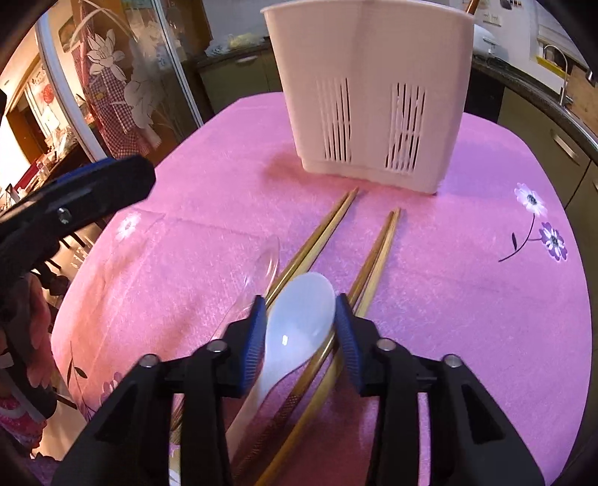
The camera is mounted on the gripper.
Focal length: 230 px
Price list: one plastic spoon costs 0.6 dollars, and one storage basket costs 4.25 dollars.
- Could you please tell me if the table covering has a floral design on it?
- Yes, it does.
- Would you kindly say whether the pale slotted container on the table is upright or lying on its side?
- The pale slotted container is standing upright.
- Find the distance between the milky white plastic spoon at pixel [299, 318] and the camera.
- ~12.6 centimetres.
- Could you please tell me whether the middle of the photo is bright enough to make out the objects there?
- Yes, the middle of the photo is lit well enough to see the objects clearly.
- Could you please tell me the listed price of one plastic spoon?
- One plastic spoon is listed at 0.6 dollars.
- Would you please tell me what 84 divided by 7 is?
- 84 divided by 7 is 12.
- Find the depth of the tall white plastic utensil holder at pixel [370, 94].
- ~12.6 centimetres.
